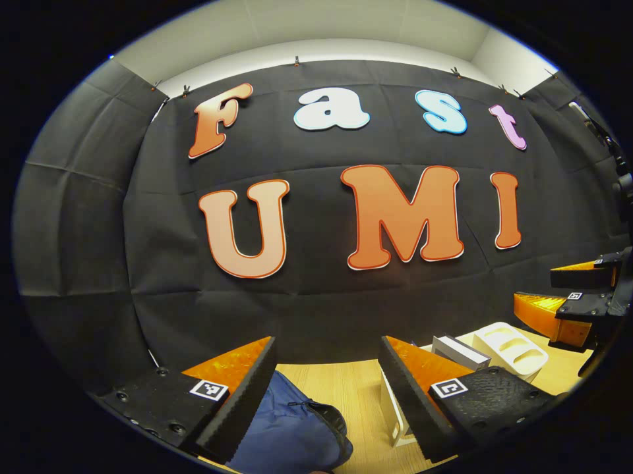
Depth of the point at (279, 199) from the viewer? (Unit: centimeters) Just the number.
59.1

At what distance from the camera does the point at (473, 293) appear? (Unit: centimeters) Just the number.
53.5

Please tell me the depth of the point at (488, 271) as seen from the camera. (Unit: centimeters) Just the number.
53.6

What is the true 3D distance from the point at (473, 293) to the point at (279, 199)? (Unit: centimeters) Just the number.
71.6

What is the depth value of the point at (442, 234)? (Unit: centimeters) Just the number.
54.1

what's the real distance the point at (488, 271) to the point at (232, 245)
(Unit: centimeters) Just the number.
86.1

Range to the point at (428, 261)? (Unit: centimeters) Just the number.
55.5

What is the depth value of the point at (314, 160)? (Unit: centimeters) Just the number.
58.0

